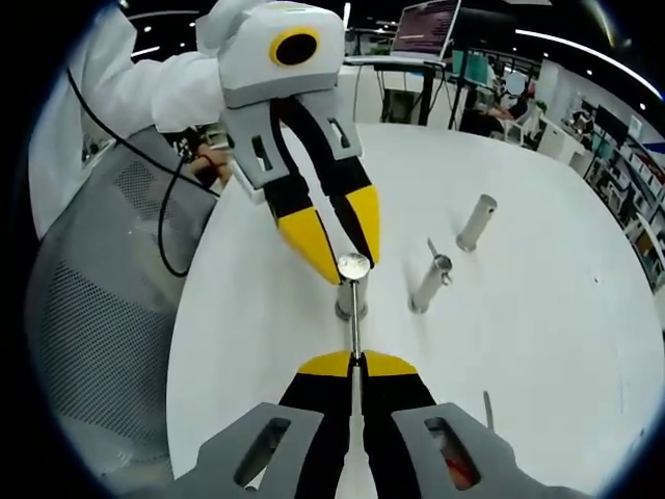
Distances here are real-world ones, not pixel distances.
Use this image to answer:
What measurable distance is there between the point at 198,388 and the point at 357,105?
6.919 feet

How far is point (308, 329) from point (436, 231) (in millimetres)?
175

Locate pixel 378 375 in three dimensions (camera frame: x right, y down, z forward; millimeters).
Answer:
(14, 51, 82)

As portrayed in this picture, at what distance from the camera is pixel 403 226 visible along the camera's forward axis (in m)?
0.24

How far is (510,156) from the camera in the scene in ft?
1.36

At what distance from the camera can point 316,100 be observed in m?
0.12

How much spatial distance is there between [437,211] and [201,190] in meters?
0.33

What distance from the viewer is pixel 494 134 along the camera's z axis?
167.5 centimetres

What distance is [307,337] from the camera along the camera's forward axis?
0.546 feet

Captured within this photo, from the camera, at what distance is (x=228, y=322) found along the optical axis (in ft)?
0.56

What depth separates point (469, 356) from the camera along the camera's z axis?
151 millimetres

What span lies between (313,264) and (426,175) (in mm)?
274

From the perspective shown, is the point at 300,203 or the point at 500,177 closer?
the point at 300,203

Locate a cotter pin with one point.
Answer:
(355, 312)

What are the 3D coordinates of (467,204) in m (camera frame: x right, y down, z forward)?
(0.170, -0.070, 0.272)

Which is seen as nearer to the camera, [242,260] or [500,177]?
[242,260]

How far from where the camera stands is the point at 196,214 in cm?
24.7

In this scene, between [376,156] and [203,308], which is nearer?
[203,308]
